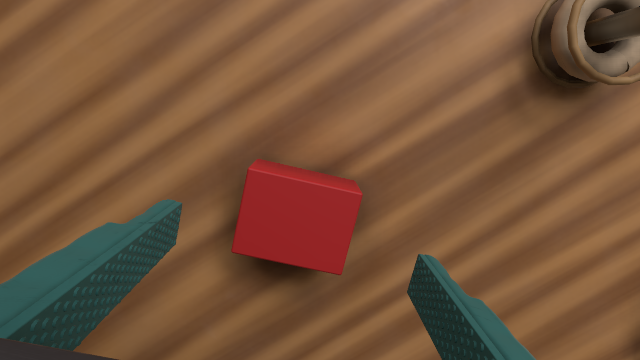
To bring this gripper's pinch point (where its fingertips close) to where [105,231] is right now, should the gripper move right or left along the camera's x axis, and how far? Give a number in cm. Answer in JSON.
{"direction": "left", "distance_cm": 6.9}

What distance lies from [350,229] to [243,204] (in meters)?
0.09

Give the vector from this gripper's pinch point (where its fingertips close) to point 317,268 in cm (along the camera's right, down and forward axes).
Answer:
(1.0, 3.3, 9.5)

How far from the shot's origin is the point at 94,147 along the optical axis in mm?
326

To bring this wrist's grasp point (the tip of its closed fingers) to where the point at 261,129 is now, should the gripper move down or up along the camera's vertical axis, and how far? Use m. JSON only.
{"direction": "up", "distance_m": 0.081}

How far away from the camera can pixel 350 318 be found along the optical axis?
1.194 feet

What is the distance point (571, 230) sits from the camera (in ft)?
1.15

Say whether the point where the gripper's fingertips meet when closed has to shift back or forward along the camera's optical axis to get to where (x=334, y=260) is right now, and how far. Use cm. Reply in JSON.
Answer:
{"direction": "forward", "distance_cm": 9.4}

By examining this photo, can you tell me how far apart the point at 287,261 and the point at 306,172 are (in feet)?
0.25

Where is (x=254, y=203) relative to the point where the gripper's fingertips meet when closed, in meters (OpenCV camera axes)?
(-0.038, -0.019, 0.083)

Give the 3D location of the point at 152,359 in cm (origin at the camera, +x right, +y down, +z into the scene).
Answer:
(-16.3, 17.5, 36.7)

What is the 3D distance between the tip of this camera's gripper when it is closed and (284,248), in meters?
0.09

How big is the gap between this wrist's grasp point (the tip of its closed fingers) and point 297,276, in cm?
15.9

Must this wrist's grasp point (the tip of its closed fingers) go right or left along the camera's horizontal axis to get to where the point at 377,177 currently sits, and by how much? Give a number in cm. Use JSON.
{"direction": "right", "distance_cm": 6.3}

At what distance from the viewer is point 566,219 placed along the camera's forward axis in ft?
1.15

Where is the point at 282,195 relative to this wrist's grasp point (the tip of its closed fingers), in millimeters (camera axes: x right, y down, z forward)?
(-17, -26, 82)

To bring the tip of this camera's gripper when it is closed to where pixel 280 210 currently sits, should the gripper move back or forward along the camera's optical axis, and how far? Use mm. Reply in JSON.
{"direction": "forward", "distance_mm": 85}

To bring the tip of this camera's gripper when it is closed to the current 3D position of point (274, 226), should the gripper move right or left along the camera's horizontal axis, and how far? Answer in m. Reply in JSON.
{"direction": "left", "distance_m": 0.023}

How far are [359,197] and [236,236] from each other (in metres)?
0.10

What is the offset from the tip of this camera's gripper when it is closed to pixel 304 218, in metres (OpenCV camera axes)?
(0.000, -0.008, 0.086)
